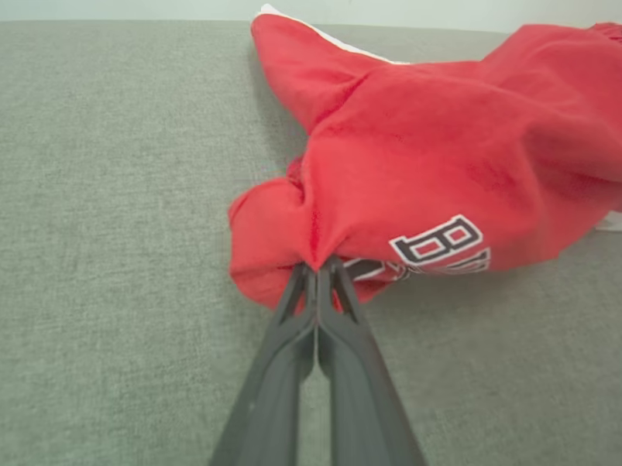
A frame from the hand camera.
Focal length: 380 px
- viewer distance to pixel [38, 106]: 8.5 inches.
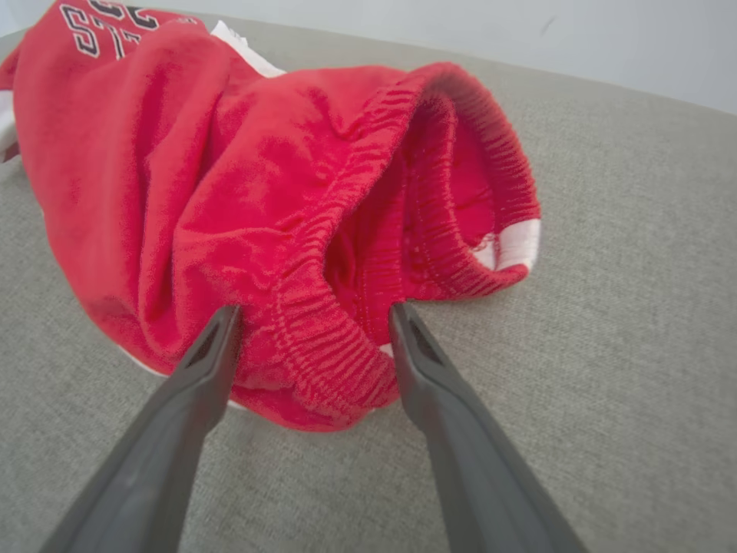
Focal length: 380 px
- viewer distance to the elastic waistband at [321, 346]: 4.0 inches.
